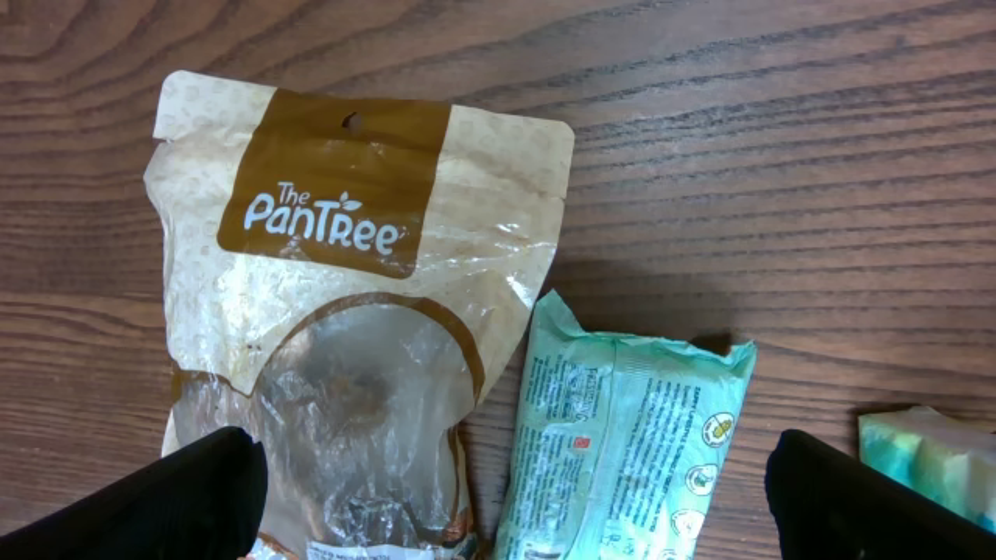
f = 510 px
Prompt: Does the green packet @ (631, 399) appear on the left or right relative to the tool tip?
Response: right

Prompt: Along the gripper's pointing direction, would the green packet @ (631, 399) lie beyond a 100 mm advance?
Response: no

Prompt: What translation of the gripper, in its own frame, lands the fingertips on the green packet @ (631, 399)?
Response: right: 44 mm, down: 37 mm and forward: 63 mm

